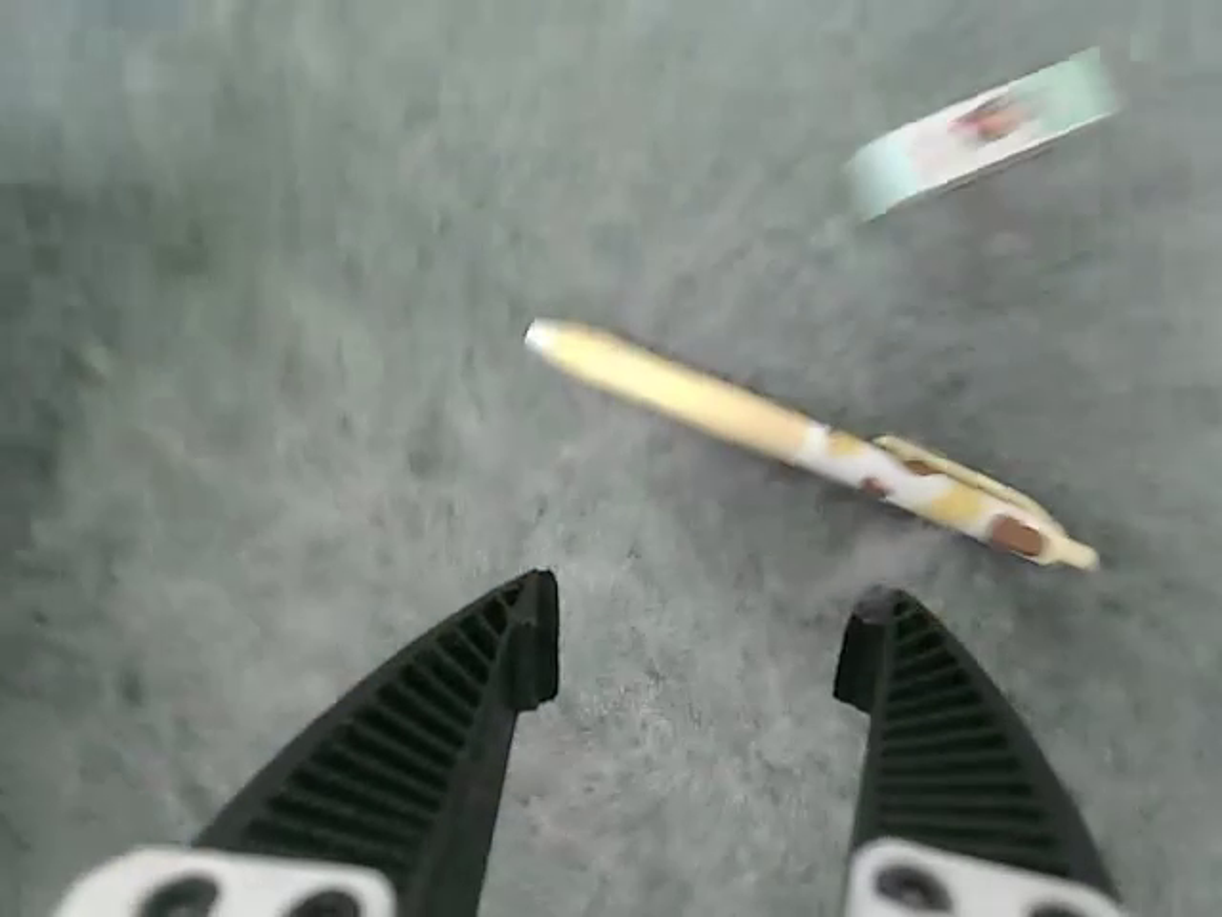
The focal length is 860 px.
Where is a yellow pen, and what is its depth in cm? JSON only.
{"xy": [800, 442], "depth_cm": 20.4}
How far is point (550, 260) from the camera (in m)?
0.21
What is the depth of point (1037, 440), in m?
0.22
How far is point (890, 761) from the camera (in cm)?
9.3
